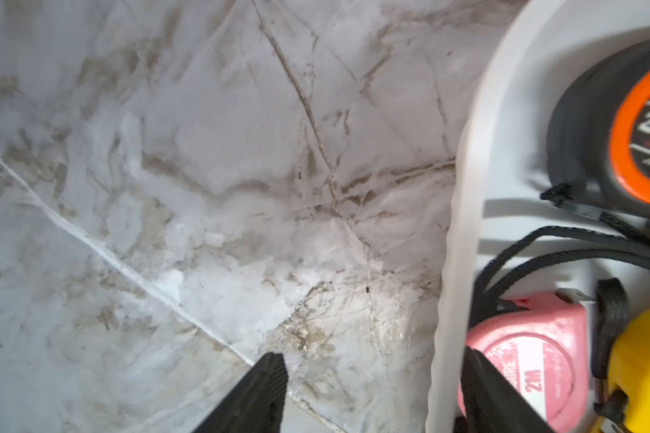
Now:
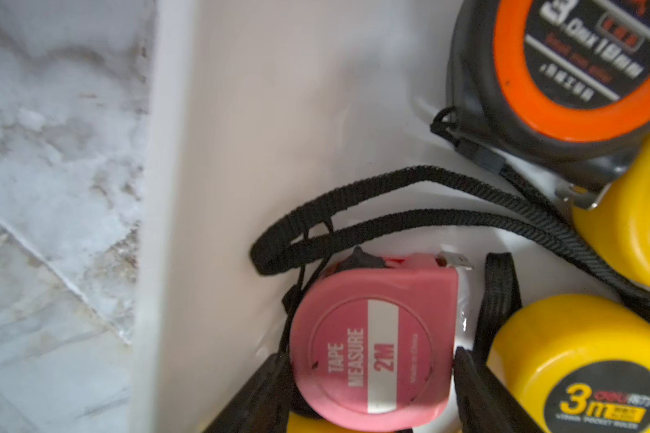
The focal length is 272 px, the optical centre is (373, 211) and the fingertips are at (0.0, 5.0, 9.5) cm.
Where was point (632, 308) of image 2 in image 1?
out of view
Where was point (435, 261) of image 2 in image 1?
[561, 299]
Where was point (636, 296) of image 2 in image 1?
out of view
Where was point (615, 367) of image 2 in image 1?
out of view
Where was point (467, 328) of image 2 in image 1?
[591, 345]
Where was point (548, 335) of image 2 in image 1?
out of view
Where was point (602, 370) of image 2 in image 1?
out of view
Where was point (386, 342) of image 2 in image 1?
[533, 368]
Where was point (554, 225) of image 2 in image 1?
out of view
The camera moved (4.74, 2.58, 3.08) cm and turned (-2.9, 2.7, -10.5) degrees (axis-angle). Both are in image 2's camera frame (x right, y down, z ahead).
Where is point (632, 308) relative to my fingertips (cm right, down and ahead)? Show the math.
Match in image 1: out of view, so can't triangulate
Depth ≈ 9.9 cm
Right of the camera ≈ 9.4 cm
Down from the camera ≈ 3.3 cm
Offset = (right, down, depth) - fingertips = (9.4, 3.3, 9.9) - (0.0, 5.0, 9.5) = (9.4, -1.7, 0.4) cm
Is that point where the fingertips would close? no
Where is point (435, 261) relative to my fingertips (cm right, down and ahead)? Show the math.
Match in image 1: (561, 299)
Lens distortion: small
With the camera's turn undone = (561, 299) rotated by (2.9, -2.7, 10.5) degrees = (523, 312)
Shift in x = 523 - 435 = 88 px
Pixels from centre = 523 - 373 = 150 px
Depth = (focal length × move right - pixels from centre × move ahead) / shift = (272 × 4.74 - 150 × 3.08) / 88 = (1289.28 - 462) / 88 = 827.28 / 88 = 9.4 cm
Right of the camera = (x - centre x) × depth / focal length = (435 - 373) × 9.4 / 272 = 2.1 cm
Down from the camera = (y - centre y) × depth / focal length = (261 - 211) × 9.4 / 272 = 1.7 cm
Offset = (right, down, depth) - fingertips = (2.1, 1.7, 9.4) - (0.0, 5.0, 9.5) = (2.1, -3.3, -0.1) cm
Is that point where the fingertips would close? no
